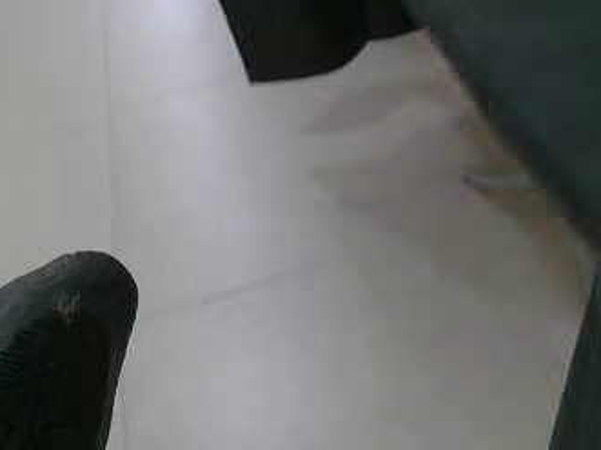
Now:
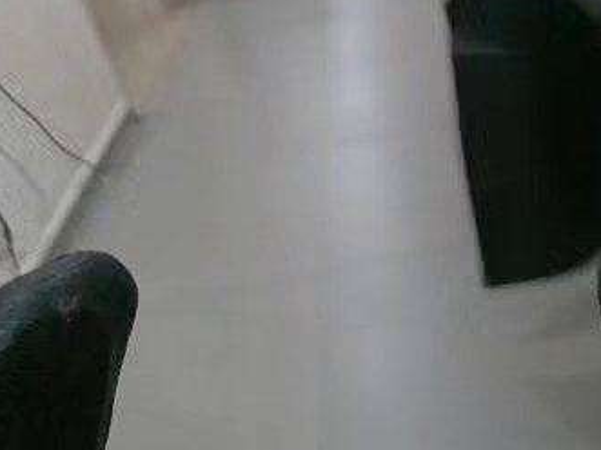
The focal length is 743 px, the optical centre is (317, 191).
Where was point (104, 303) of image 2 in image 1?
on the gripper
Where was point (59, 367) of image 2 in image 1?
on the gripper
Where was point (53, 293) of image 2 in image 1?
on the gripper
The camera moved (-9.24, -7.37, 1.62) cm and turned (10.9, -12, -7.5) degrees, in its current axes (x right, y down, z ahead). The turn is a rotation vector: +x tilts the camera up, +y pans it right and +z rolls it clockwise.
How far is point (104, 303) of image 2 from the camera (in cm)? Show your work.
Match in image 1: it moves with the camera, so can't triangulate
Estimated depth ≈ 9.0 cm
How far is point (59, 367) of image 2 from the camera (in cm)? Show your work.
Match in image 1: it moves with the camera, so can't triangulate
Estimated depth ≈ 7.8 cm
